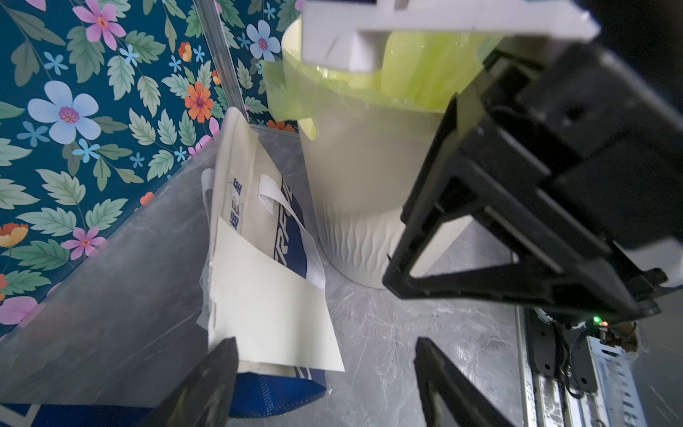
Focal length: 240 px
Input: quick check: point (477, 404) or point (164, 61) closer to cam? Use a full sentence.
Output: Measured from the camera, the closer of point (477, 404) and point (164, 61) is point (477, 404).
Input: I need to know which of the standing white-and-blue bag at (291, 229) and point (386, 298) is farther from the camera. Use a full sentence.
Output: Of the standing white-and-blue bag at (291, 229) and point (386, 298), the one farther from the camera is point (386, 298).
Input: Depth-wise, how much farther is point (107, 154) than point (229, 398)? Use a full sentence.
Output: From the viewpoint, point (107, 154) is farther than point (229, 398) by approximately 37.5cm.
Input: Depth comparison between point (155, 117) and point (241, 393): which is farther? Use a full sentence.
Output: Depth comparison of point (155, 117) and point (241, 393): the farther is point (155, 117).
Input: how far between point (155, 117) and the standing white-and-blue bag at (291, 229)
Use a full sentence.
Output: A straight line from point (155, 117) to the standing white-and-blue bag at (291, 229) would be 45.2cm long.
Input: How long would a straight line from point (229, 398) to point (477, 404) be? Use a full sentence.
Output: As the crow flies, point (229, 398) to point (477, 404) is 6.6cm.
